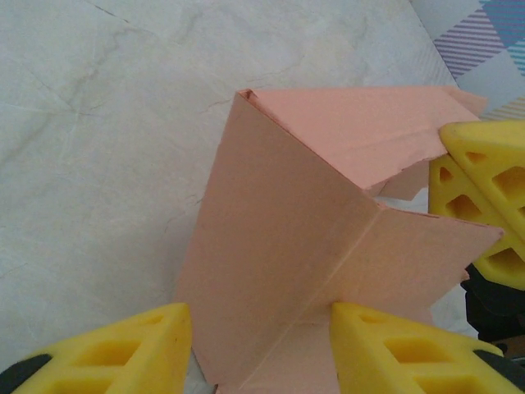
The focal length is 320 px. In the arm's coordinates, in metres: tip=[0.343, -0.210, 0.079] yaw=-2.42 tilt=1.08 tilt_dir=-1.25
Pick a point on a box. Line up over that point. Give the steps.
Box: pixel (279, 222)
Spot straight below the gripper: (260, 320)
Offset right in the picture ≈ -0.010 m (measured parallel to the ground, though from here the point appears right of the landing spot)
Offset up in the picture ≈ 0.021 m
Picture right, in the arm's axes = (cos(yaw), sin(yaw)) = (cos(-2.42), sin(-2.42)) = (-0.751, -0.661)
Picture up, in the arm's axes = (-sin(yaw), cos(yaw)) = (0.661, -0.751)
Move = offset right × picture right + offset up × picture up = -0.010 × (-0.751, -0.661) + 0.021 × (0.661, -0.751) = (0.021, -0.009) m
New position = tip + move = (0.343, -0.210) + (0.021, -0.009) = (0.364, -0.219) m
Length of the move = √(0.021² + (-0.009)²) = 0.023 m
Lined up before the move (within 0.02 m)? 0.023 ≥ 0.02, so no
